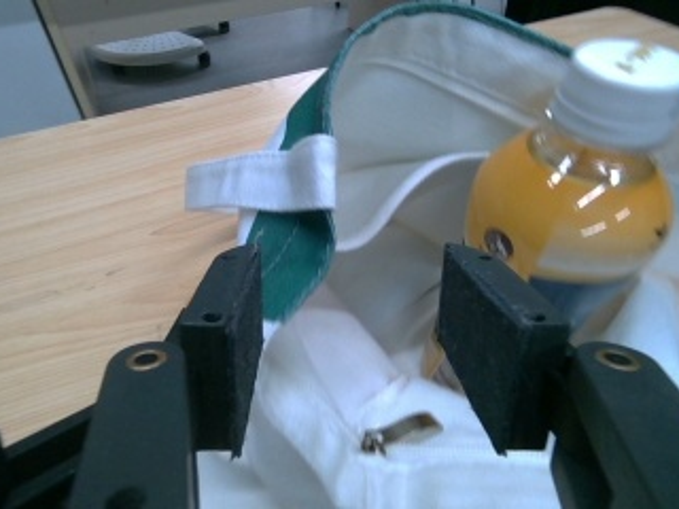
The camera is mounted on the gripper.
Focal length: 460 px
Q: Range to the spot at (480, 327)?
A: Somewhere near 85 mm.
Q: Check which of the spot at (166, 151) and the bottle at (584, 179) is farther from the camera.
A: The spot at (166, 151) is further away.
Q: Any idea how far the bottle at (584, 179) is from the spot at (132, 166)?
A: ~333 mm
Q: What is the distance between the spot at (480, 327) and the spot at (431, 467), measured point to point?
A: Straight line: 90 mm.
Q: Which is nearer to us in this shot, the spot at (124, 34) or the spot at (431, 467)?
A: Looks like the spot at (431, 467).
